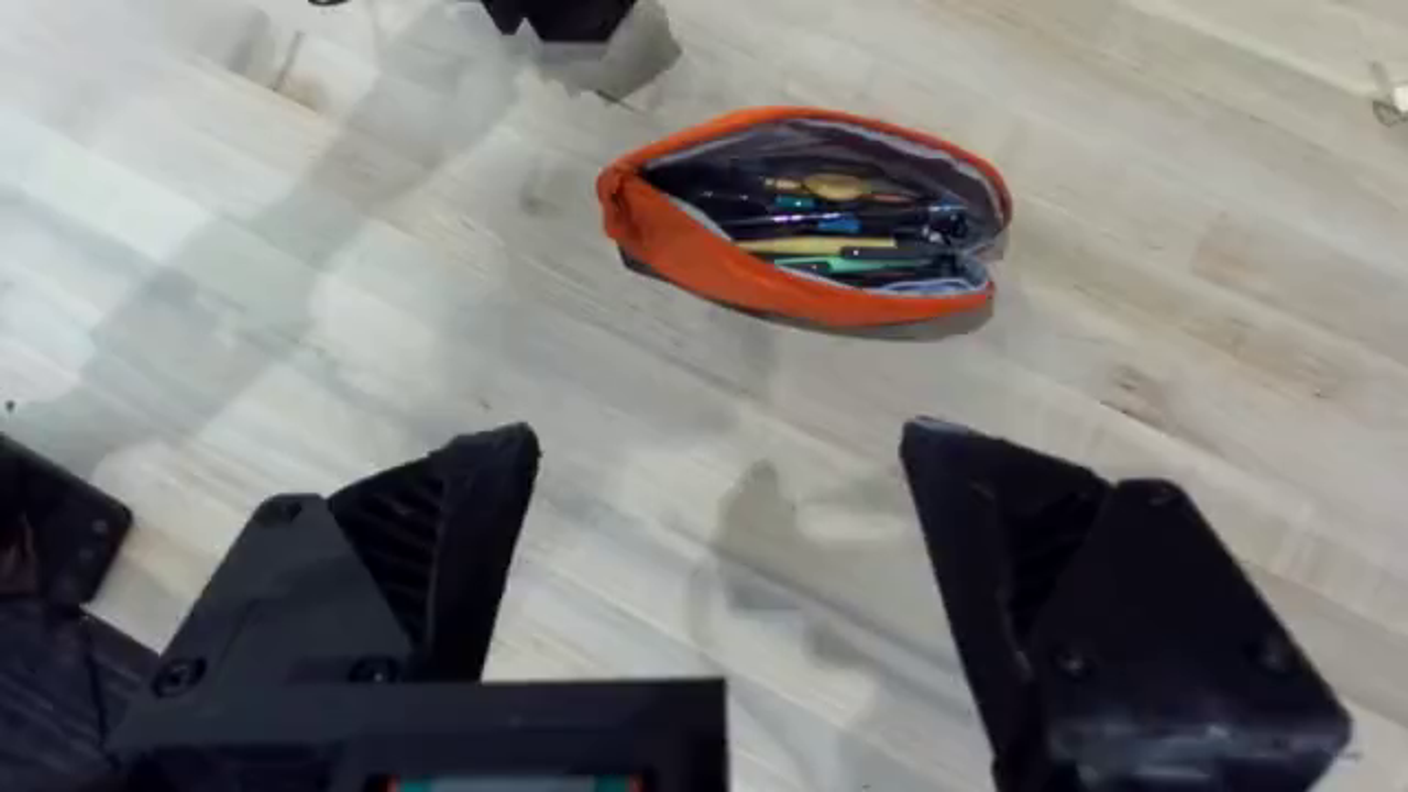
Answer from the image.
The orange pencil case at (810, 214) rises 9.9 centimeters from the table.
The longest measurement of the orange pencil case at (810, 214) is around 24.1 centimeters.
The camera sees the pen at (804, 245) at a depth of 45.7 centimeters.
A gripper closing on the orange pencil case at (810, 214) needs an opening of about 10.6 centimeters.
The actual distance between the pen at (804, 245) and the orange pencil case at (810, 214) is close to 1.8 centimeters.
